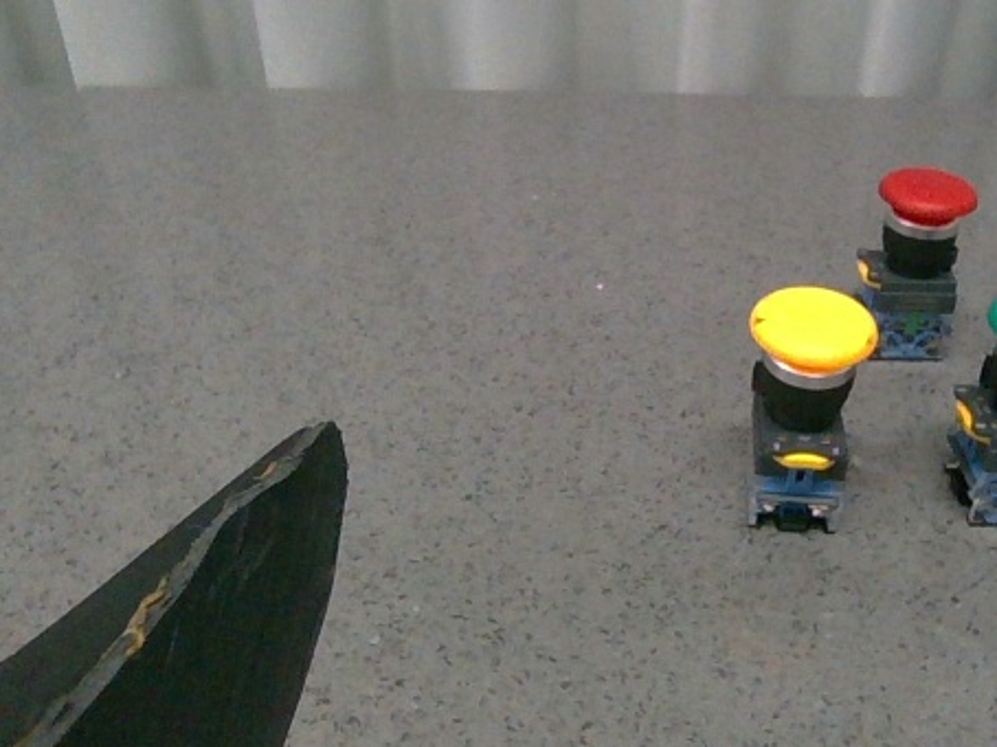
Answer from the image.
<question>If the robot kept only the right half of the image, would the yellow button at column 815, row 328 still be visible?</question>
<answer>yes</answer>
<question>Which side of the yellow button at column 815, row 328 would you tap to send it toward the middle of the picture, right or left?</question>
<answer>right</answer>
